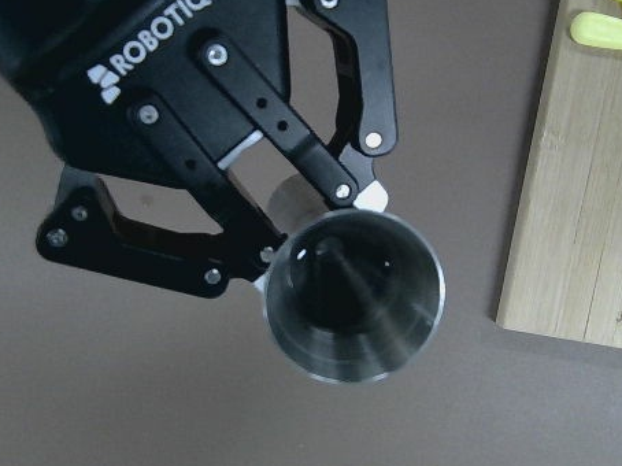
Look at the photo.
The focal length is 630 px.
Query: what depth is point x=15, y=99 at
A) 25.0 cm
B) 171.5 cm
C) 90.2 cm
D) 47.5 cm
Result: D
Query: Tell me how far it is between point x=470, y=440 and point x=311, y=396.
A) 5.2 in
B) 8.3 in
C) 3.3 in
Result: A
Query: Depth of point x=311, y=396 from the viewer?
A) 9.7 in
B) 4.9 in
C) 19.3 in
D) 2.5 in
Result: C
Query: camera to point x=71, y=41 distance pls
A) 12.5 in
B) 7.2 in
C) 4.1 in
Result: B
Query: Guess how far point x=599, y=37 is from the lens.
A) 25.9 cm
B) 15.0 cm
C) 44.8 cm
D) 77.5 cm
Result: C
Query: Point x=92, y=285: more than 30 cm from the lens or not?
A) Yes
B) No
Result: A
